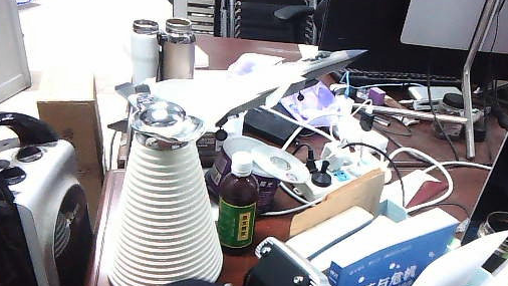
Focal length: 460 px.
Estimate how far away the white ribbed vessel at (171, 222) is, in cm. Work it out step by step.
Physical size ≈ 13.3 cm
Opposite edges: (119, 215), (215, 229)
Size in the image = √((215 - 119)² + (229 - 215)²) = 97 px
Distance = focal length · physical size / size in the image = 460 · 13.3 / 97 = 63.1 cm
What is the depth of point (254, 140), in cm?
82.1
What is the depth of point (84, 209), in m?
0.700
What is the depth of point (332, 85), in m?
1.191
